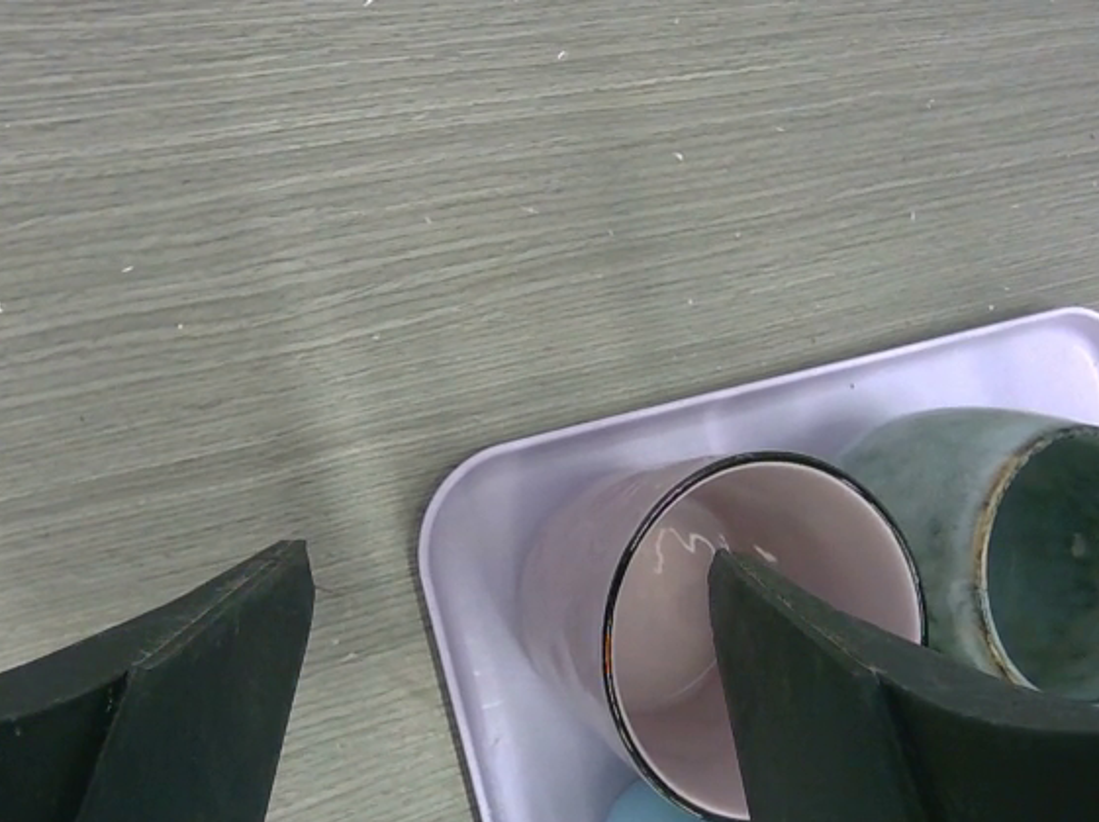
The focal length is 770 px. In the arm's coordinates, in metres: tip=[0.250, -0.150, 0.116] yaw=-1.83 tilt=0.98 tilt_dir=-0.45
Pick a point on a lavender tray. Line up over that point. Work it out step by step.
Lavender tray: at (547, 781)
Spot straight below the gripper: (431, 548)
Offset right in the image: about 0.042 m
Offset up in the image: about -0.077 m
Image right, in the arm's axes = (cos(yaw), sin(yaw)) = (cos(-1.83), sin(-1.83)) = (-0.256, -0.967)
Image up, in the arm's axes = (-sin(yaw), cos(yaw)) = (0.967, -0.256)
Move = offset right * image right + offset up * image up = 0.042 * (-0.256, -0.967) + (-0.077) * (0.967, -0.256) = (-0.085, -0.021) m
New position = tip + move = (0.250, -0.150) + (-0.085, -0.021) = (0.165, -0.171) m
Distance to move = sqrt((-0.085)^2 + (-0.021)^2) = 0.088 m
Already lined up (within 0.02 m)? 0.088 >= 0.02, so no
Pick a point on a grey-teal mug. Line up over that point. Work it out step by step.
Grey-teal mug: at (1056, 558)
Spot straight below the gripper: (431, 548)
Offset right in the image: about 0.198 m
Offset up in the image: about -0.002 m
Image right, in the arm's axes = (cos(yaw), sin(yaw)) = (cos(-1.83), sin(-1.83)) = (-0.256, -0.967)
Image up, in the arm's axes = (-sin(yaw), cos(yaw)) = (0.967, -0.256)
Move = offset right * image right + offset up * image up = 0.198 * (-0.256, -0.967) + (-0.002) * (0.967, -0.256) = (-0.053, -0.191) m
New position = tip + move = (0.250, -0.150) + (-0.053, -0.191) = (0.197, -0.341) m
Distance to move = sqrt((-0.053)^2 + (-0.191)^2) = 0.198 m
Already lined up (within 0.02 m)? 0.198 >= 0.02, so no
